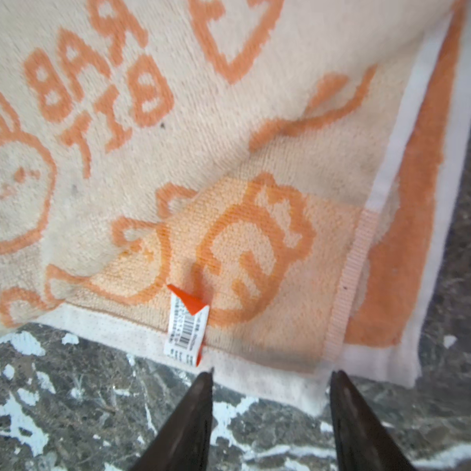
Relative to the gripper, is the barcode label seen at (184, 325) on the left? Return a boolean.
true
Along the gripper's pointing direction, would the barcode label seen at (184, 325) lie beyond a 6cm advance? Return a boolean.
false
